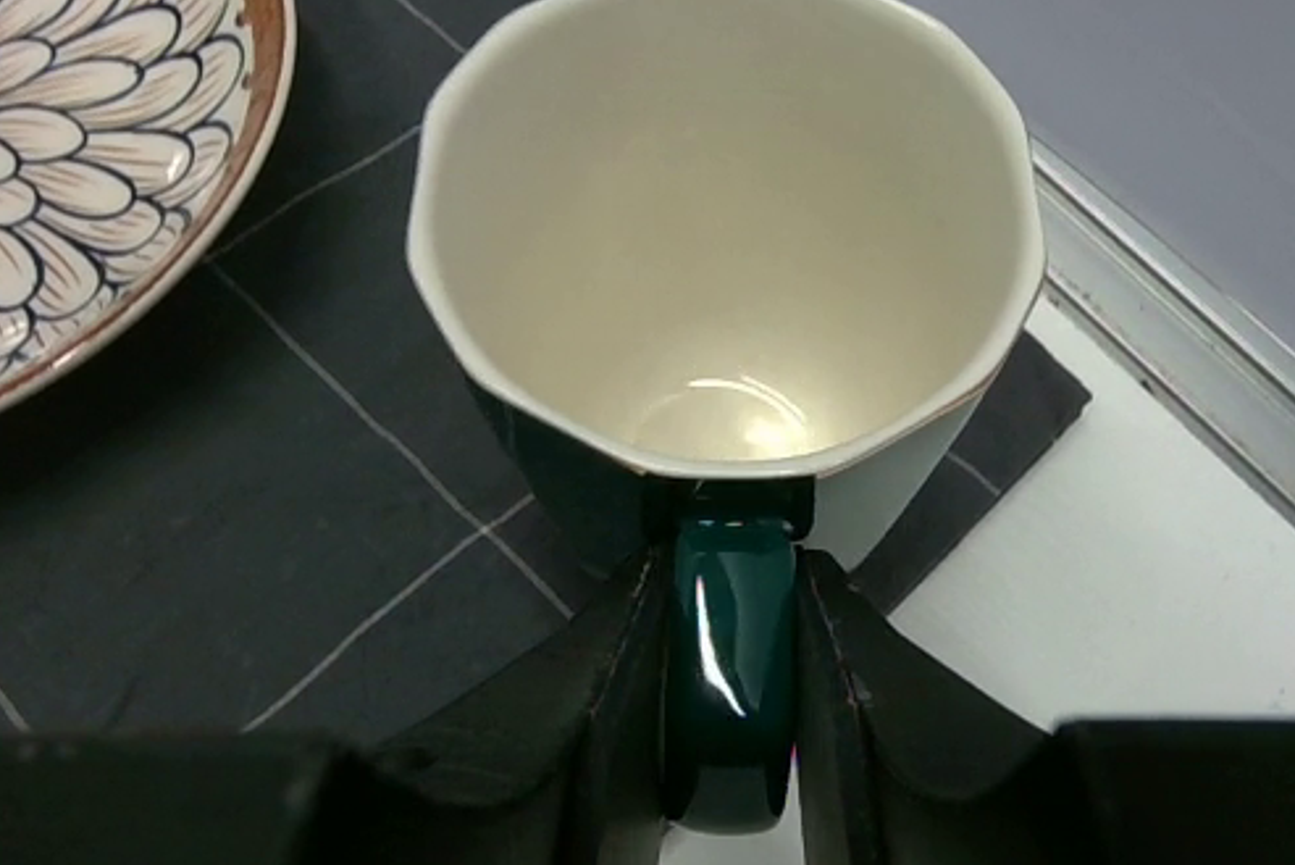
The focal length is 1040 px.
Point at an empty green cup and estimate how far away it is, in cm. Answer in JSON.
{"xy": [726, 243], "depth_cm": 17.7}
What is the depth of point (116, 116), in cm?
25.0
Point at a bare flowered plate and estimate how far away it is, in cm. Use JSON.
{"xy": [30, 111], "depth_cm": 24.8}
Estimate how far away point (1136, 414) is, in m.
0.26
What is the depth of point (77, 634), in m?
0.20
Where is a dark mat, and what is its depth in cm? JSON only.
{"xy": [240, 558], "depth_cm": 21.3}
